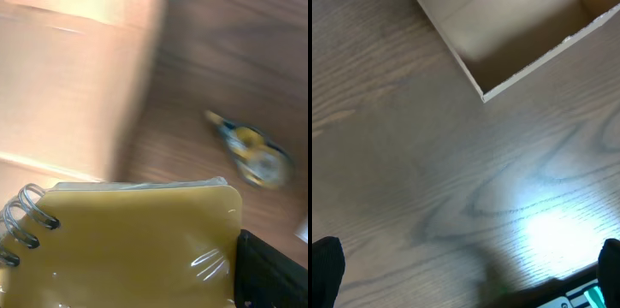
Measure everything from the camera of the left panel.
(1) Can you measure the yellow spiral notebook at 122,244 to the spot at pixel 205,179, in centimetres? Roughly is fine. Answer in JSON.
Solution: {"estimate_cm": 22}
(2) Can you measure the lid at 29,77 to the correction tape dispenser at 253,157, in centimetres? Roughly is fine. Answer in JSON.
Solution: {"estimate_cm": 22}
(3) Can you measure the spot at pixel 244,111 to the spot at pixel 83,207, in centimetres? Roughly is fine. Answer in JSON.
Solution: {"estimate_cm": 26}
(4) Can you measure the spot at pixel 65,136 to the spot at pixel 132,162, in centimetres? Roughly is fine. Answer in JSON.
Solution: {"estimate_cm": 11}
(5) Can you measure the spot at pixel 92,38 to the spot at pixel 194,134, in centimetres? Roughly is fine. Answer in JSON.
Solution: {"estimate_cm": 14}
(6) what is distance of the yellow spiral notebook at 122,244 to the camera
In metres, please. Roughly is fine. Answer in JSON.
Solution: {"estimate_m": 0.08}
